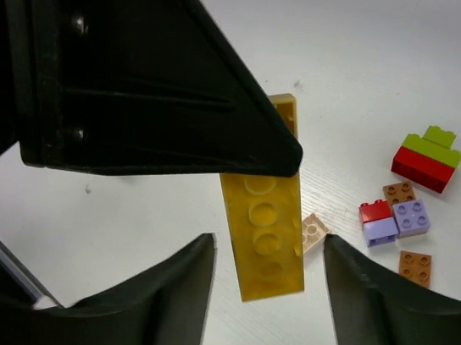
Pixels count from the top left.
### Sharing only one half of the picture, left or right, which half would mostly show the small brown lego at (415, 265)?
right

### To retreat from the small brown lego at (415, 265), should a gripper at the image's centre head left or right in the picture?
left

